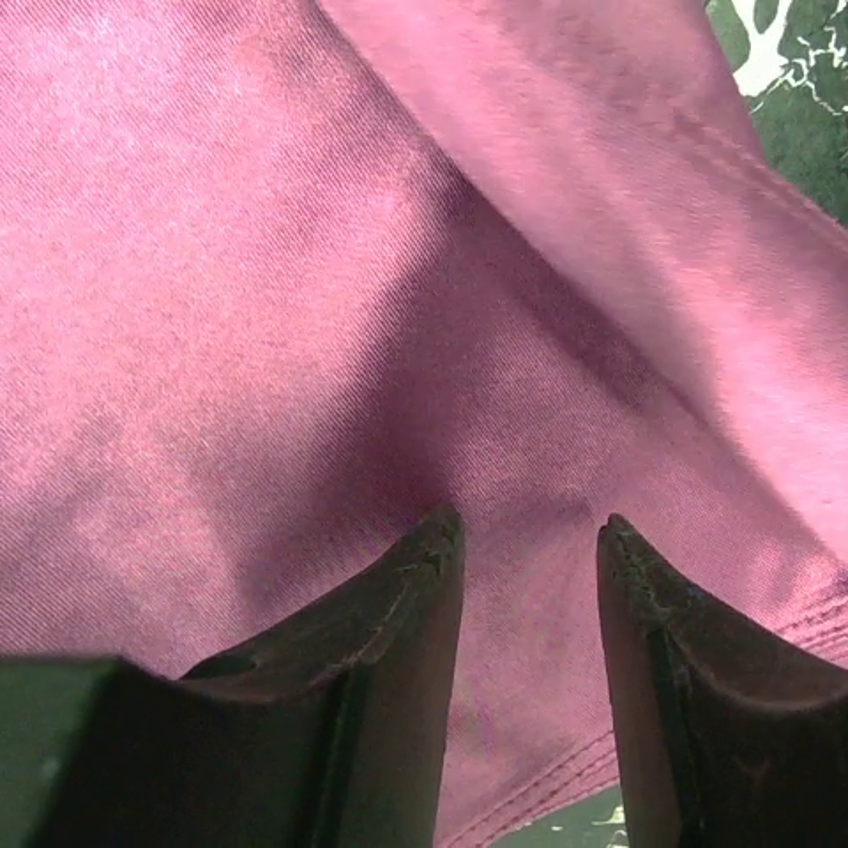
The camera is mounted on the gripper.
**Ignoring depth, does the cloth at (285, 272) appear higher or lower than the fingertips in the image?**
Higher

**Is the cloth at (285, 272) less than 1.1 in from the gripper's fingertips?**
No

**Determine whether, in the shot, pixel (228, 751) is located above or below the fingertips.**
Below

